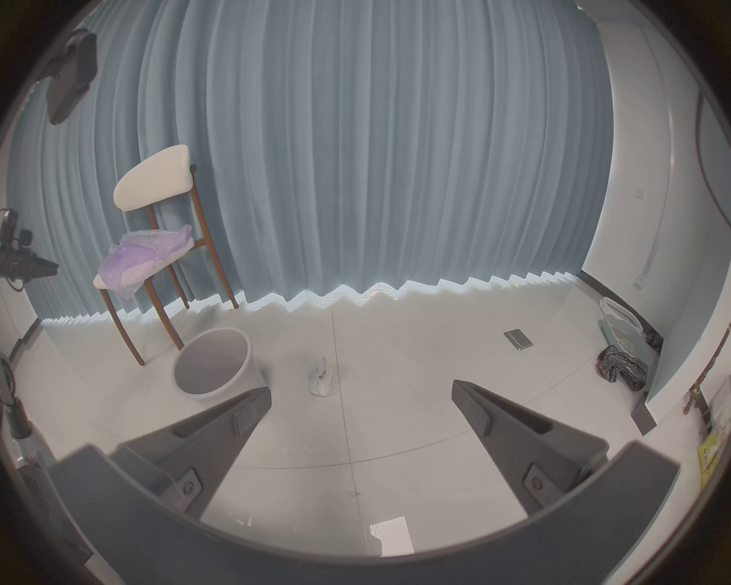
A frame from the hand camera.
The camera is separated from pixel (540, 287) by 114 centimetres.
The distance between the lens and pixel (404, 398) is 58 centimetres.
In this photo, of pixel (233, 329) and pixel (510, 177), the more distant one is pixel (510, 177).
